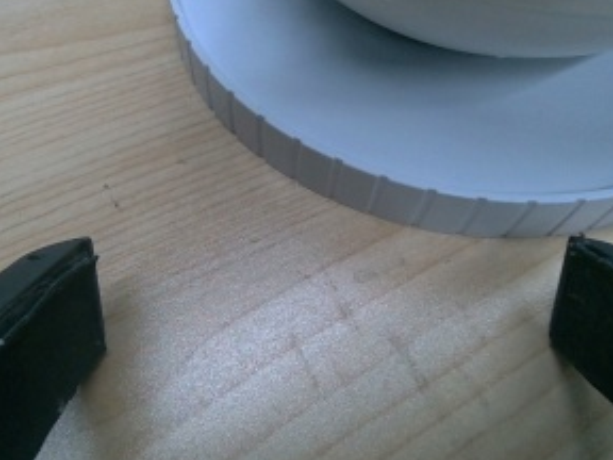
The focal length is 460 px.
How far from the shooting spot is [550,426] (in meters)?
0.116

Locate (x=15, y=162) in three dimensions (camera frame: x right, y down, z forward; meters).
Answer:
(-0.091, -0.021, 0.137)

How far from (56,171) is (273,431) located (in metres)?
0.100

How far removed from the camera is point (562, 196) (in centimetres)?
12.6

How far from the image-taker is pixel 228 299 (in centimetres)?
12.4

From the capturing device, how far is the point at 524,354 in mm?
123

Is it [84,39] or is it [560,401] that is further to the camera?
[84,39]

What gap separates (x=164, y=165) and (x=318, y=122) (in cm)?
4.9

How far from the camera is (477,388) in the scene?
118 millimetres

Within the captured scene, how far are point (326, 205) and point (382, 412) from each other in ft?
0.193

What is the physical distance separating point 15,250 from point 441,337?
0.392ft

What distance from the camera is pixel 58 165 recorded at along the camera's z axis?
0.138 m

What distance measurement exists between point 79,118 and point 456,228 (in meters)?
0.124

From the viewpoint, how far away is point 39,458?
8.5 centimetres

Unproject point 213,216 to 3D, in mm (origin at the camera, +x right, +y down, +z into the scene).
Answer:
(-27, -4, 134)

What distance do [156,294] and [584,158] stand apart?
127mm

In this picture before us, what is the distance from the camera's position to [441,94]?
143 mm

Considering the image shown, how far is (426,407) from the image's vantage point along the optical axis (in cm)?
11.5

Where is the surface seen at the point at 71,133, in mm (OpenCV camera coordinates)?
(-76, -31, 144)

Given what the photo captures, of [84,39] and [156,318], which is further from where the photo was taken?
[84,39]
